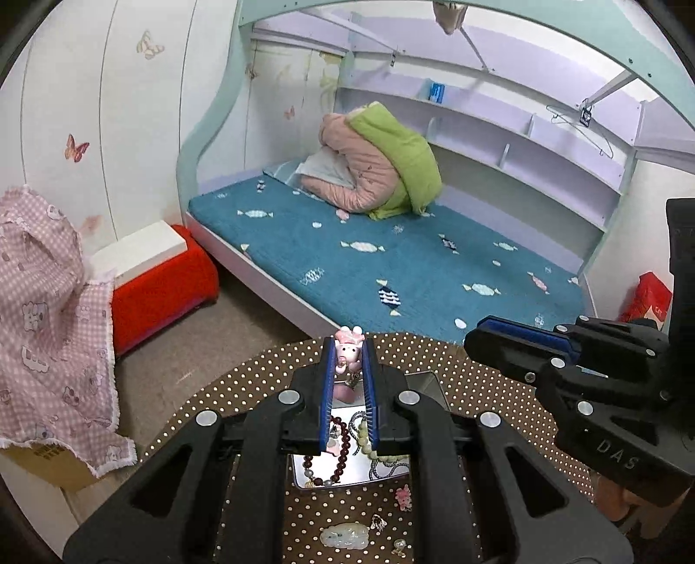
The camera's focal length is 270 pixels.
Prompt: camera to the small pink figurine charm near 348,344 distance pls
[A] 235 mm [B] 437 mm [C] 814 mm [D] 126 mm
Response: [D]

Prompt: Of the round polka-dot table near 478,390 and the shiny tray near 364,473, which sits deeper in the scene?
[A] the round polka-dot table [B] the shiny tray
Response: [A]

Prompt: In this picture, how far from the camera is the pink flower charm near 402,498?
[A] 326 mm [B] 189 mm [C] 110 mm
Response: [B]

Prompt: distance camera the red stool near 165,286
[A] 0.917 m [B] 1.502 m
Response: [A]

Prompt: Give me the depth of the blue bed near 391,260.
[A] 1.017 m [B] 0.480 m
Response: [A]

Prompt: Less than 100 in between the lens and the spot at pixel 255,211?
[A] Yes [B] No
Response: [A]

